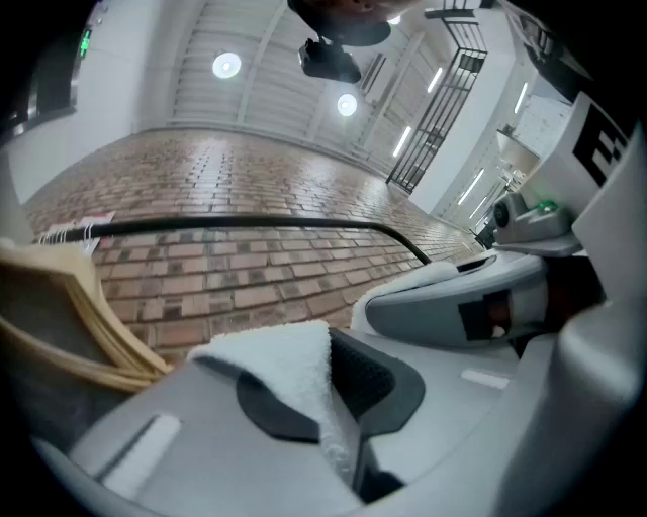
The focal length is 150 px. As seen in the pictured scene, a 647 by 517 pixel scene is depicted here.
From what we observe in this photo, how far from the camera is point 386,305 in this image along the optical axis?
11.2 cm

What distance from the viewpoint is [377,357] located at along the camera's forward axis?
0.06 meters

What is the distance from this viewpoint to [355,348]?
7.4cm

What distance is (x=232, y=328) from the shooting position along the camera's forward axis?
11.3 centimetres

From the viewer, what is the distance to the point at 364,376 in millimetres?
65

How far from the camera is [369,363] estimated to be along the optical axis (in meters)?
0.06

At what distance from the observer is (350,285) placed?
20.2cm

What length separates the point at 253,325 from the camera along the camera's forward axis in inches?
4.82

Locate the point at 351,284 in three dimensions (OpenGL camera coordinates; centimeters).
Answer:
(3.7, -3.7, -20.5)

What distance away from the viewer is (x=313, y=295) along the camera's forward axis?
0.562ft
